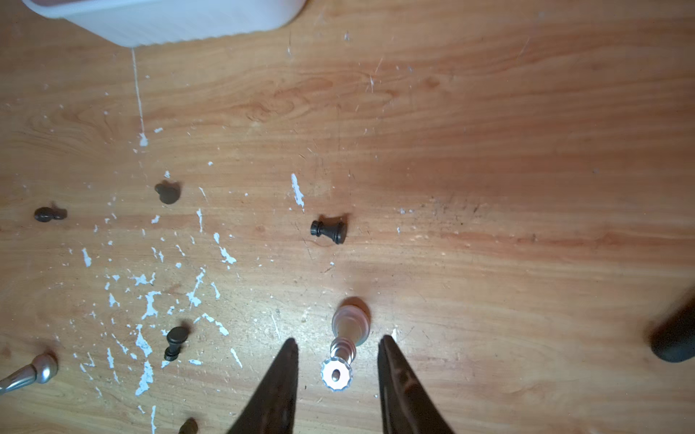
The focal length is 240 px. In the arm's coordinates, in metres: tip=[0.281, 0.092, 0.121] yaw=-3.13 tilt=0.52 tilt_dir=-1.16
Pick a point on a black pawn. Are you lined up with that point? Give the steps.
Black pawn: pixel (177, 335)
Where the gripper would land: (370, 277)
Gap right in the image ~ -0.182 m
Gap up in the image ~ -0.059 m
Image right, in the arm's axes = (cos(yaw), sin(yaw)) = (cos(-3.13), sin(-3.13)) = (-1.000, -0.012)
Image up, in the arm's axes = (-sin(yaw), cos(yaw)) = (0.012, -1.000)
Move = gap right * image right + gap up * image up = -0.182 * (-1.000, -0.012) + (-0.059) * (0.012, -1.000) = (0.181, 0.061) m
Goal = tip + move = (0.281, 0.092) + (0.181, 0.061) = (0.462, 0.153) m
Distance to move = sqrt(0.181**2 + 0.061**2) = 0.191 m
Lined up (within 0.02 m)? 0.191 >= 0.02, so no
